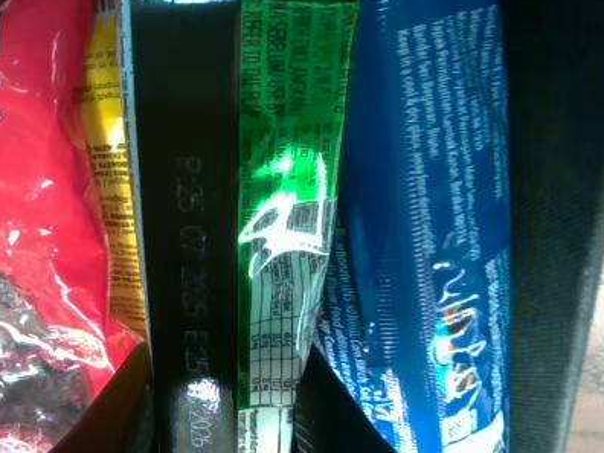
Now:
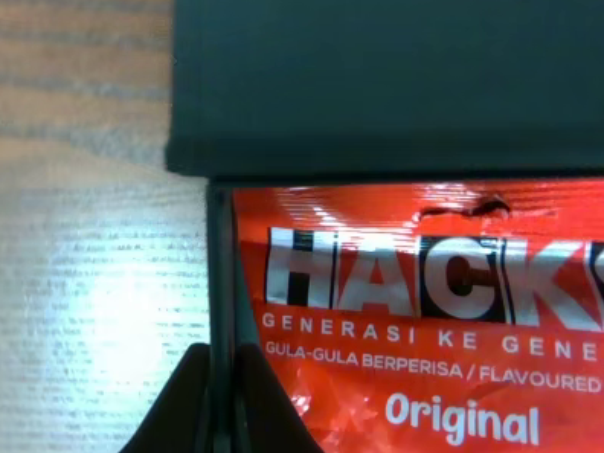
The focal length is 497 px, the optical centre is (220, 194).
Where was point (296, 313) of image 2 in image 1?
out of view
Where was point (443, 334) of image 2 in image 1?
moved
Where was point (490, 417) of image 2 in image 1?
moved
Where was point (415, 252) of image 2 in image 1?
moved
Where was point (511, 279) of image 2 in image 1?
moved
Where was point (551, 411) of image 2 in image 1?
moved
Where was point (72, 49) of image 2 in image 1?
out of view
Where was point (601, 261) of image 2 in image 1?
moved
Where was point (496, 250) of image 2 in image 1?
moved
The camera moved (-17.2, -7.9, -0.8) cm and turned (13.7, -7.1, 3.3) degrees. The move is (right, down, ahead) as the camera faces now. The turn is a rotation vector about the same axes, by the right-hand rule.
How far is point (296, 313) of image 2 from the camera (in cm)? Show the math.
Match in image 1: out of view, so can't triangulate
Estimated depth ≈ 11.7 cm
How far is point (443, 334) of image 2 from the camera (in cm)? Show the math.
Match in image 1: it moved, so can't triangulate
Estimated depth ≈ 10.7 cm
